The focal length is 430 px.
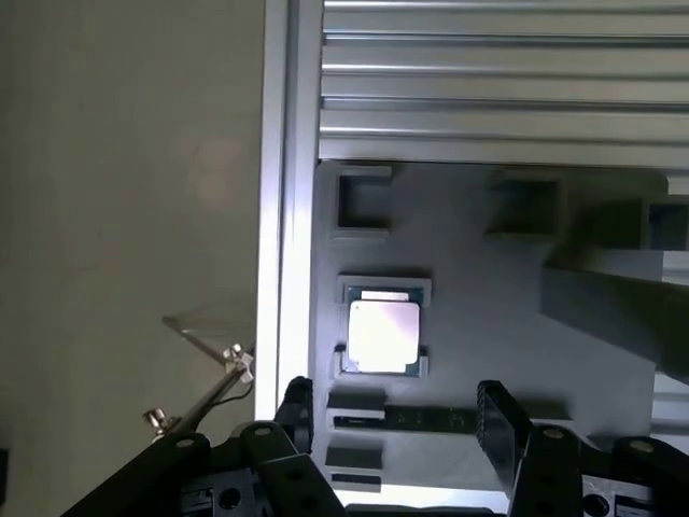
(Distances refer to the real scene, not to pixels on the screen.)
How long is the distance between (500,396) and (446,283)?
13.0 centimetres

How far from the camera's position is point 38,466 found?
119.9 centimetres

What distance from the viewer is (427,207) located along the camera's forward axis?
0.257 metres

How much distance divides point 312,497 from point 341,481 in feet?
0.622

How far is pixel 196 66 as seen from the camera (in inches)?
44.31

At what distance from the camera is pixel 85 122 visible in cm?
114.8

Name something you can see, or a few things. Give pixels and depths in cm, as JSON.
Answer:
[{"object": "cpu", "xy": [383, 334], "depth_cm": 24.9}, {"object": "grey holder", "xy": [425, 285], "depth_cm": 25.1}]

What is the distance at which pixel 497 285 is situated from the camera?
257 millimetres

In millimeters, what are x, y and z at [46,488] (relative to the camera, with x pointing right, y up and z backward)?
(-851, -644, -1200)

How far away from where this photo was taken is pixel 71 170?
115.5 centimetres

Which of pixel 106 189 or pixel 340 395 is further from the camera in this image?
pixel 106 189

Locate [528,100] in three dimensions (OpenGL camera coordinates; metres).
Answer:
(0.113, 0.099, -0.257)

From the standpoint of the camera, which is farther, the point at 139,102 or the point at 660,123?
the point at 139,102

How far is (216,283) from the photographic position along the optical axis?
1.136 meters

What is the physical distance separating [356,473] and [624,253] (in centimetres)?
20.8

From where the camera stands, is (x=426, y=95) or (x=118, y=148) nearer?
(x=426, y=95)

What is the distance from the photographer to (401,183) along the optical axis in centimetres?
25.8

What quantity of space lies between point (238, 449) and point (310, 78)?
227 mm
